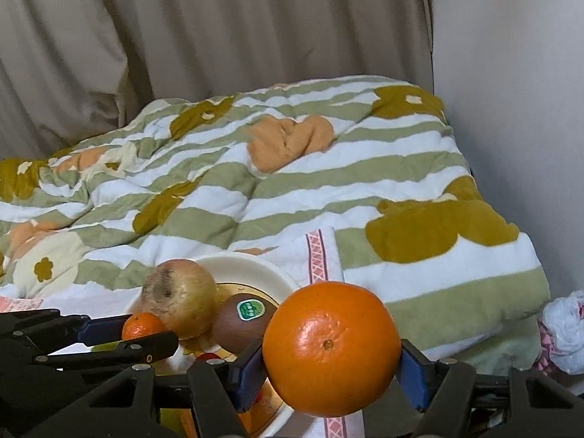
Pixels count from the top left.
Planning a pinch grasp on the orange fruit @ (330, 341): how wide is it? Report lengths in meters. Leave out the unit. 0.051
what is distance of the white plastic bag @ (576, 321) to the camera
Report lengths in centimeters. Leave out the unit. 51.6
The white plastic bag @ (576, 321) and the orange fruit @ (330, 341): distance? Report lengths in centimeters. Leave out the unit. 62.3
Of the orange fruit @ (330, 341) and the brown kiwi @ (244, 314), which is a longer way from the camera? brown kiwi
